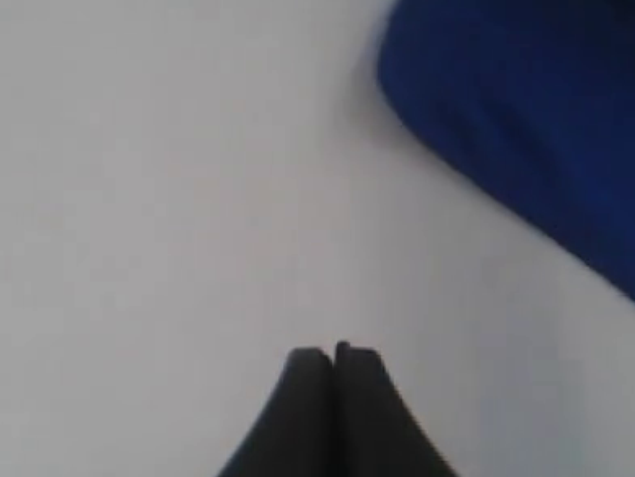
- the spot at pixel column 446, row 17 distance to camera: 0.347 metres
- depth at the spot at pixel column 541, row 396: 0.366 metres
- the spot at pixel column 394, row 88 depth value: 0.338 metres
